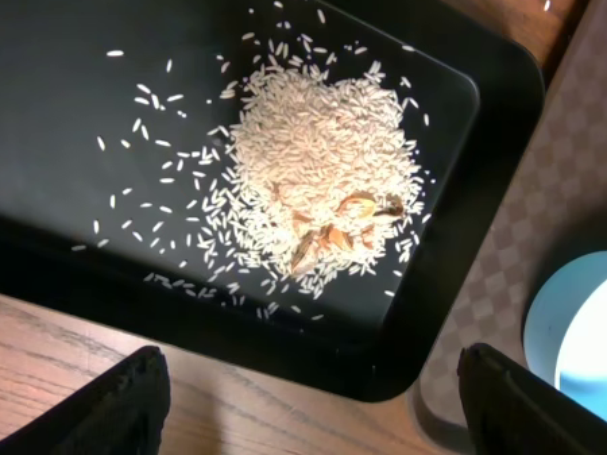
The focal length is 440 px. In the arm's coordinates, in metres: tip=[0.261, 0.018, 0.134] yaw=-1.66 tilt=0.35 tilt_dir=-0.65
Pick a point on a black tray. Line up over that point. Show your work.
Black tray: pixel (354, 354)
Spot straight below the gripper: (258, 235)
Error right in the picture ≈ 0.053 m
Error up in the picture ≈ -0.071 m
Picture right, in the arm's axes = (cos(yaw), sin(yaw)) = (cos(-1.66), sin(-1.66)) = (-0.089, -0.996)
Picture up, in the arm's axes = (-sin(yaw), cos(yaw)) = (0.996, -0.089)
Move = error right × picture right + error up × picture up = 0.053 × (-0.089, -0.996) + (-0.071) × (0.996, -0.089) = (-0.075, -0.046) m
Goal = tip + move = (0.261, 0.018) + (-0.075, -0.046) = (0.186, -0.028) m
Distance to move = √((-0.075)² + (-0.046)²) = 0.088 m
Lined up already (within 0.02 m)? 0.088 ≥ 0.02, so no
